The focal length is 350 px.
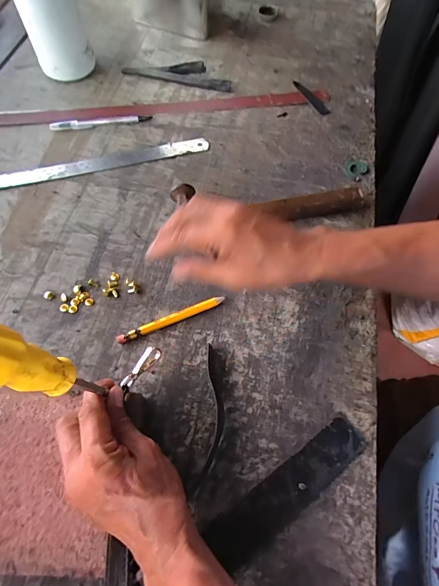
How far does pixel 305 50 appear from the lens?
0.633 metres

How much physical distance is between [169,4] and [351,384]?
78.6cm

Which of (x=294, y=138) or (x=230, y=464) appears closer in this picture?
(x=230, y=464)

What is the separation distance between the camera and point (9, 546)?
270mm

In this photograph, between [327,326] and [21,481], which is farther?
[327,326]

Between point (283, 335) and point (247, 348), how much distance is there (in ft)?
0.137

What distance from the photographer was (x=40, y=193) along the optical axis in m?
0.467

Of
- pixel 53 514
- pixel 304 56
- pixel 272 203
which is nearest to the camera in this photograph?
pixel 53 514

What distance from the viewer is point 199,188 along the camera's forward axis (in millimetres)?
482

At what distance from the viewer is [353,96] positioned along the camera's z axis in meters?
0.577

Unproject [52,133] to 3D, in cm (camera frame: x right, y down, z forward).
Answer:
(-25.0, -23.9, 52.2)

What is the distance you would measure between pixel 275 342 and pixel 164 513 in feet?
0.637

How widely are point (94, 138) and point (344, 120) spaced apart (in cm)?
38.4

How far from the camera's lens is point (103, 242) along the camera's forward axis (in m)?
0.433

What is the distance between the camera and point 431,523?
13.32 inches

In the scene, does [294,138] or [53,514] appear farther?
[294,138]

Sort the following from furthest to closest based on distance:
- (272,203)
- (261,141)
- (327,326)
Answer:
(261,141) > (272,203) > (327,326)

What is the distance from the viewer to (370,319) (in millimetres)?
390

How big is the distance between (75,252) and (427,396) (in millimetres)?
519

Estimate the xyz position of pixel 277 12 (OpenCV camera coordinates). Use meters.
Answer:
(0.113, -0.546, 0.679)

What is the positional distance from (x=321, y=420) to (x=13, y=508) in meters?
0.276

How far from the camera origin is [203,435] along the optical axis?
0.330 m

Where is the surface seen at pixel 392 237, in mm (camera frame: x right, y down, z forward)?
(153, -49, 309)
